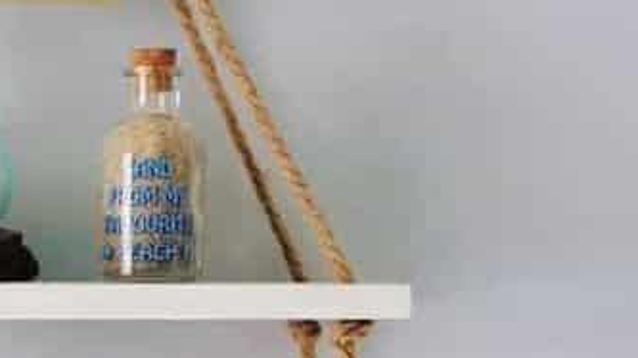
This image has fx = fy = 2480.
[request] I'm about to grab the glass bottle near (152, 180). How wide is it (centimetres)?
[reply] 5.4 cm
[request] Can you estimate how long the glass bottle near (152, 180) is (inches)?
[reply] 4.9 in
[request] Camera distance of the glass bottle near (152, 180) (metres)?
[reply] 1.346 m
